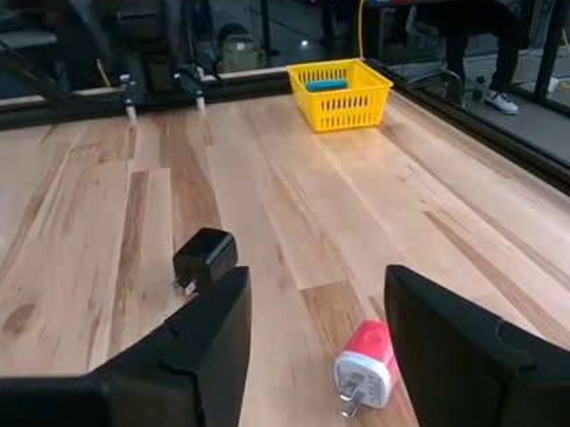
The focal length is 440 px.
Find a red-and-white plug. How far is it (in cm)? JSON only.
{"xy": [364, 369], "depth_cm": 22.0}
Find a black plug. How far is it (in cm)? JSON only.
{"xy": [203, 259], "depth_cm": 30.8}
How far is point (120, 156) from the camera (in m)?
0.576
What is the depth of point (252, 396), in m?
0.248
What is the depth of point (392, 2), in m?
2.708
